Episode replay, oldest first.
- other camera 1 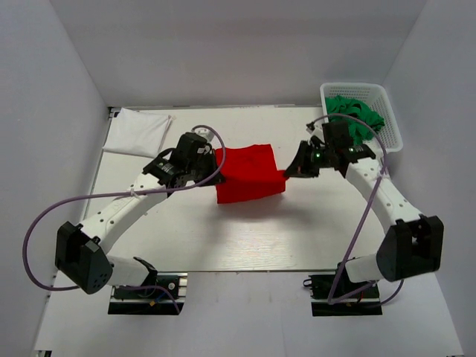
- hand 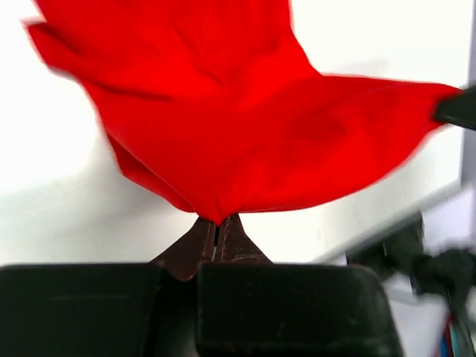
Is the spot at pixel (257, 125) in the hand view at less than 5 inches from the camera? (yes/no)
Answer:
No.
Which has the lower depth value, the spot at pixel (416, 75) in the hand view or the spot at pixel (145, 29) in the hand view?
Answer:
The spot at pixel (145, 29) in the hand view.
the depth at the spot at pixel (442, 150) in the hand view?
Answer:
21.7 inches.
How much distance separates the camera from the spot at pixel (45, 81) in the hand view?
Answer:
9.6 inches.
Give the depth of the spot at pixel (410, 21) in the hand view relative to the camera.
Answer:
17.1 inches.
